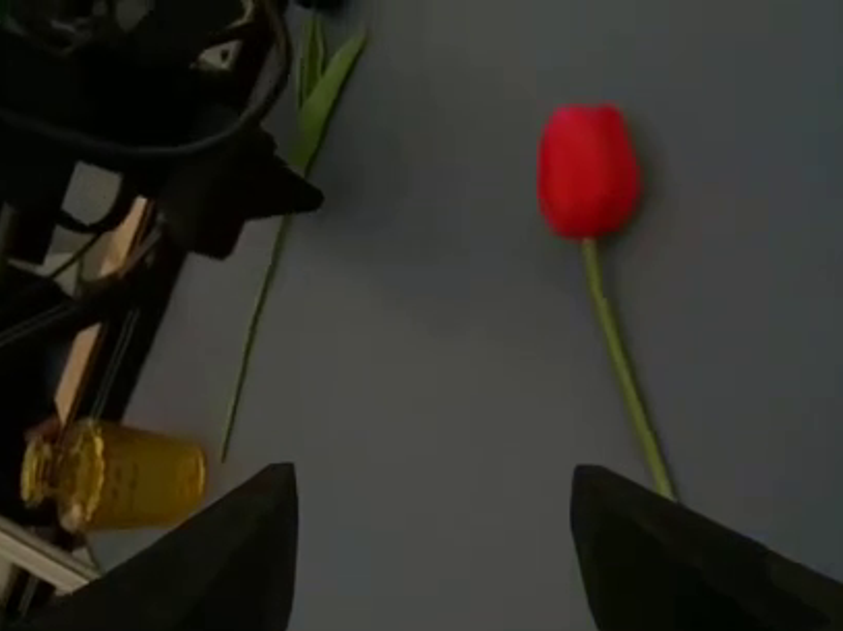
Is the green stem near column 645, row 433 positioned left of the gripper? True or false?
false
What horizontal direction, left or right, takes the leaf near column 317, row 110 to the green stem near column 645, row 433 in this picture?
right
Direction in the image for moving the green stem near column 645, row 433 to the leaf near column 317, row 110? Answer up or down.
up
